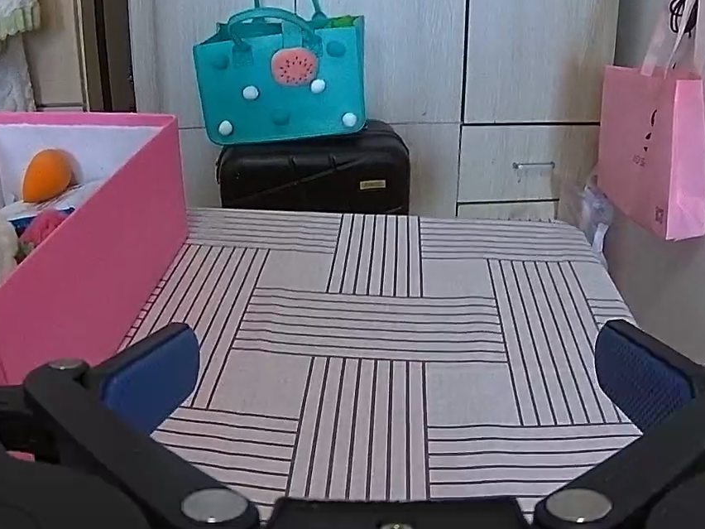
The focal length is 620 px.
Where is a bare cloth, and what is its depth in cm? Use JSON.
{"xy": [386, 317], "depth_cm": 43.6}
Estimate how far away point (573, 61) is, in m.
1.311
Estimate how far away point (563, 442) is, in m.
0.320
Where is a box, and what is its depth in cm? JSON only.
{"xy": [74, 270], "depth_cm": 31.6}
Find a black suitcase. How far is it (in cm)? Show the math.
Location: (314, 173)
Opposite edges: (216, 167), (410, 167)
Apparent span = 410 - 216 = 194 px
Physical span ≈ 35.4 cm
Distance from the camera = focal length × physical span / apparent span = 620 × 35.4 / 194 = 113.1 cm
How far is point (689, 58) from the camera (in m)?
0.952
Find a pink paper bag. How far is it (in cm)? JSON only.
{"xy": [657, 143], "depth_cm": 96.7}
